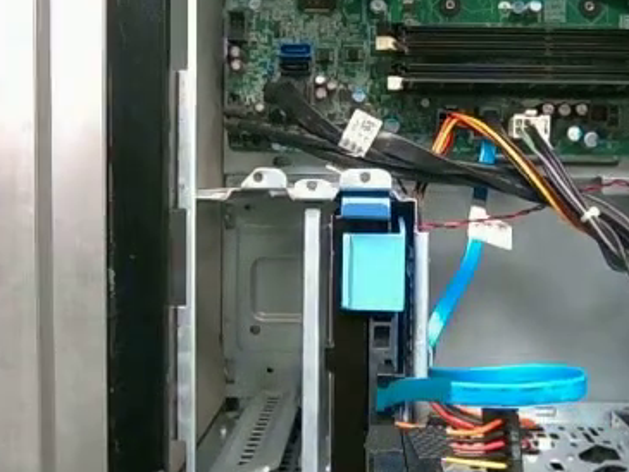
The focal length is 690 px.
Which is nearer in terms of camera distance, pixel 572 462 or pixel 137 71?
pixel 137 71

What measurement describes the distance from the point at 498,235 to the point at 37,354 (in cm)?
27.2

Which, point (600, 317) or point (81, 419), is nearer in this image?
point (600, 317)

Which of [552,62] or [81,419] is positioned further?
[81,419]

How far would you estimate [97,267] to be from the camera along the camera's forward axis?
0.404 metres

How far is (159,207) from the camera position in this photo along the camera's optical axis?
0.714 feet

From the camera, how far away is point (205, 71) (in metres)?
0.334

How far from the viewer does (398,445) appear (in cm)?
15.6

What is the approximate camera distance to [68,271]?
0.405 m

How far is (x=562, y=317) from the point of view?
1.261ft

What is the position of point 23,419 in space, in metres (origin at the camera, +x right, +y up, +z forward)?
(-0.169, -0.106, 0.415)

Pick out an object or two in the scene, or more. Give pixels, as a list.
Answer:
- light-blue flat data cable (485, 381)

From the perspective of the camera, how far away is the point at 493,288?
38.6 centimetres

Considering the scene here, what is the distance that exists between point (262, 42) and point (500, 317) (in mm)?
203

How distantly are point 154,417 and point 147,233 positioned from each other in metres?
0.059

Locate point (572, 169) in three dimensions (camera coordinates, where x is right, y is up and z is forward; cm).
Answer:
(14.1, 3.6, 36.3)

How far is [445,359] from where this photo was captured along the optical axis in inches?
15.41

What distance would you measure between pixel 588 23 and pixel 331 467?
0.864ft
